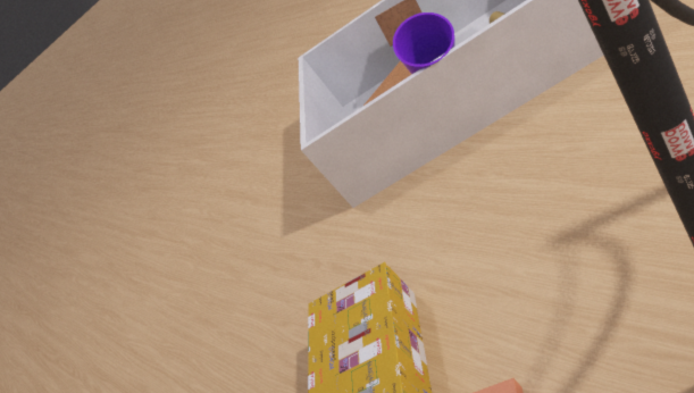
1. Taking the cup at (423,40) as the reference, how far behind it is pixel (362,91) in depth? I need it in centimetres.
~27.1 centimetres
2. Please determine whether pixel (130,80) is closer to the camera than the box at (367,368).
no
3. Under 60 centimetres from the camera, pixel (477,89)?
no
4. In terms of distance to the camera, which is greater: pixel (395,310) or pixel (466,51)?
pixel (466,51)
5. please estimate depth for pixel (364,303)
I need it in centimetres.
~64.5 centimetres
6. Depth of pixel (368,370) from the viewer? I need it in centimetres.
~58.0 centimetres
7. Using depth, how far is the cup at (423,40) from the box at (367,368)? I need it in centimetres.
~45.5 centimetres
